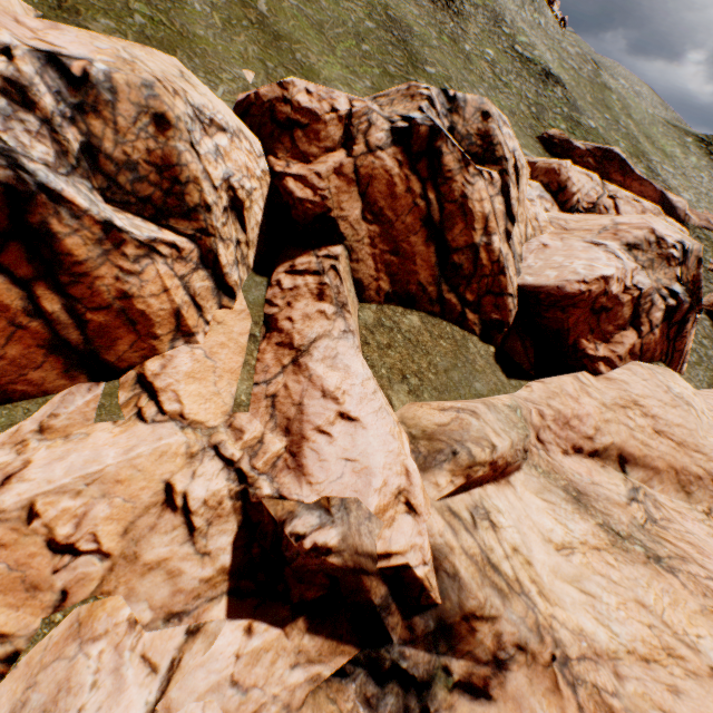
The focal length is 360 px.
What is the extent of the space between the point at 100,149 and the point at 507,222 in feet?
59.2

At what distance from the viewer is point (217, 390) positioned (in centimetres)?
1248

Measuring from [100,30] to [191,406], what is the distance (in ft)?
70.3

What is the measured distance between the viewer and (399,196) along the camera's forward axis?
16.7 meters

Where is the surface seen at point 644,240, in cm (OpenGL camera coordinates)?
(1743, 705, -2158)

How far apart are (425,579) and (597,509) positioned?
29.3 ft

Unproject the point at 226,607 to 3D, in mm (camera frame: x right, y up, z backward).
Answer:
(-3416, -6612, -9383)

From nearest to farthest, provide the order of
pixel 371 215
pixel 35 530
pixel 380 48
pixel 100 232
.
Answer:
pixel 35 530, pixel 100 232, pixel 371 215, pixel 380 48

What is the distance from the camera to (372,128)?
16562 mm

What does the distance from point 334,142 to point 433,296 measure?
28.4 feet

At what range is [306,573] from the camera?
9688 mm

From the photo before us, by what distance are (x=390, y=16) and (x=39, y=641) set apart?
49569mm

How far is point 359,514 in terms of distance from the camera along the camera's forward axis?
10102 millimetres

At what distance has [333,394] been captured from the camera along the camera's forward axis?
42.3 ft

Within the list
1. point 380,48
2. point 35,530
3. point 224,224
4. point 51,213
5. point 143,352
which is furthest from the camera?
point 380,48

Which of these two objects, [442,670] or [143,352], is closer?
[442,670]

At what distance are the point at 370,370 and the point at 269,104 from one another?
42.3ft

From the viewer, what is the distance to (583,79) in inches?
1925

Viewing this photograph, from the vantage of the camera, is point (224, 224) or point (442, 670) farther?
point (224, 224)

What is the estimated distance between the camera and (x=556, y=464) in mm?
15938

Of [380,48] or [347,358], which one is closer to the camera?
[347,358]

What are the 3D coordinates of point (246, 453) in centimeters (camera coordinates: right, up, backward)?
(-349, -310, -1134)

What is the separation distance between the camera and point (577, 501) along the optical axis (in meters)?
14.4
